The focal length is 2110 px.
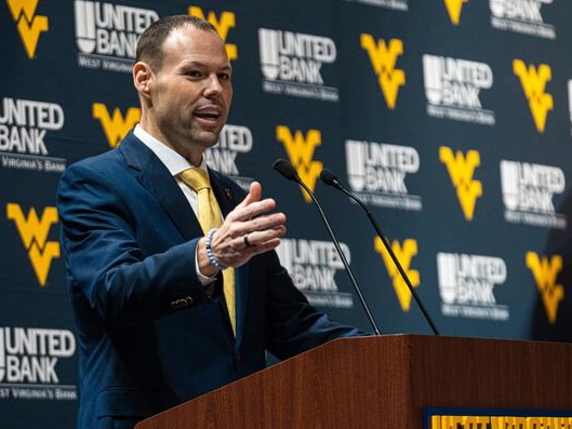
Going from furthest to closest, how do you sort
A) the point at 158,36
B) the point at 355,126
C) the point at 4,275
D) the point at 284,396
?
the point at 355,126, the point at 4,275, the point at 158,36, the point at 284,396

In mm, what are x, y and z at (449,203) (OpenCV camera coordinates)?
(831, -55, 10742)

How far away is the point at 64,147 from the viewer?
837 centimetres

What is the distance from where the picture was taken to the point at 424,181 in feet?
34.8

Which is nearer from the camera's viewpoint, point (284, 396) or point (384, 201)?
point (284, 396)

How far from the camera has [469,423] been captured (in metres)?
4.45

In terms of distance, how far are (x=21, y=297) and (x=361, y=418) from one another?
390cm

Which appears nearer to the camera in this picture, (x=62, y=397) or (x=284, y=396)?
(x=284, y=396)

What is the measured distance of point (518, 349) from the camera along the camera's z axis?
4730 mm

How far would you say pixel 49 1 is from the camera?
848 centimetres

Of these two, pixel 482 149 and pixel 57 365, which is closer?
pixel 57 365

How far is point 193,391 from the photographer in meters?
5.50

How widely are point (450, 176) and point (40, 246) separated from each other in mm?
3173

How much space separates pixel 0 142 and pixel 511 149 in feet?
13.1

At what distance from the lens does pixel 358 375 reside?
4.37 meters

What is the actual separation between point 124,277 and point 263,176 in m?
4.54

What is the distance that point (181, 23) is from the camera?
20.7ft

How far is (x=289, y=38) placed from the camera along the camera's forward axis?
32.3 ft

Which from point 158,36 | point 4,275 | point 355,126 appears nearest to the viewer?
point 158,36

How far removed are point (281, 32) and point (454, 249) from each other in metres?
1.59

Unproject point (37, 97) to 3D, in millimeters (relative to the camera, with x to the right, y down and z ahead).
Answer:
(-978, -459, 8300)

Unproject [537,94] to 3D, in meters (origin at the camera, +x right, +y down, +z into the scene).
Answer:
(1.39, -0.66, 11.64)

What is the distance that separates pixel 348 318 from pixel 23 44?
226cm
